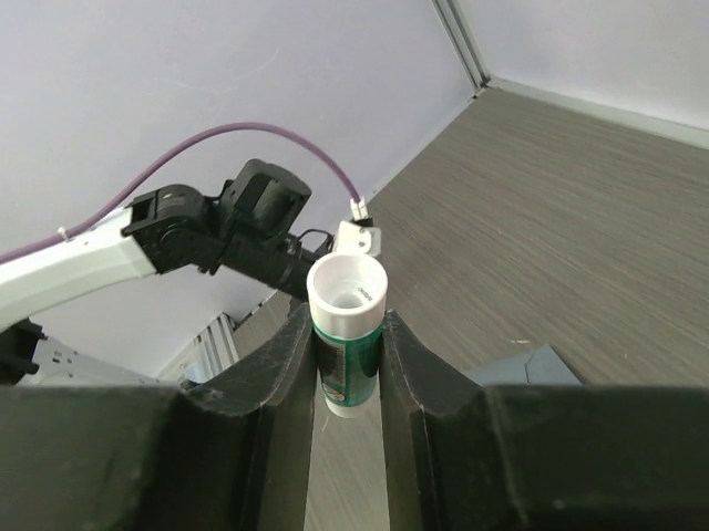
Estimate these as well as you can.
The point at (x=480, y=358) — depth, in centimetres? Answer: The camera is 54.3cm from the point at (x=480, y=358).
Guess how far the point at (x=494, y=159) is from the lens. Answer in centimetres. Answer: The camera is 71.9cm from the point at (x=494, y=159).
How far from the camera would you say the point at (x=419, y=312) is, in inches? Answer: That's 25.0in.
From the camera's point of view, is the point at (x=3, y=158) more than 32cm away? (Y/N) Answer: Y.
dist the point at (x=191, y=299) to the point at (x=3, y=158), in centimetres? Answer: It comes to 38.1cm.
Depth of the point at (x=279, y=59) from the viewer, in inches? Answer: Maybe 28.1in.
